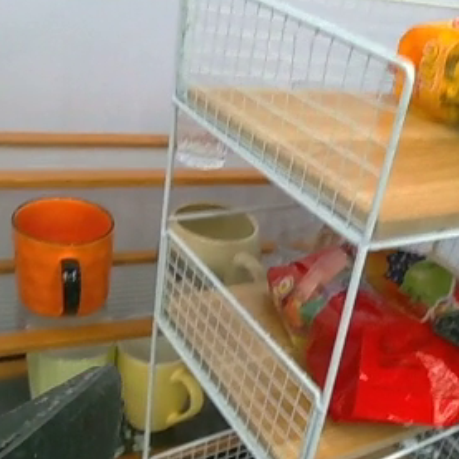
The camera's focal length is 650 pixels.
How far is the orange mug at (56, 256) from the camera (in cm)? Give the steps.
Actual span ≈ 8.0 cm
Edge pixels: (15, 256), (111, 256)
Span in the image = 111 - 15 = 96 px
Depth = focal length × actual span / span in the image = 650 × 8.0 / 96 = 54.2 cm
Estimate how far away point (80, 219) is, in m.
0.602
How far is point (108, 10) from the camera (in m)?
0.600
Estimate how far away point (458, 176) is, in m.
0.356
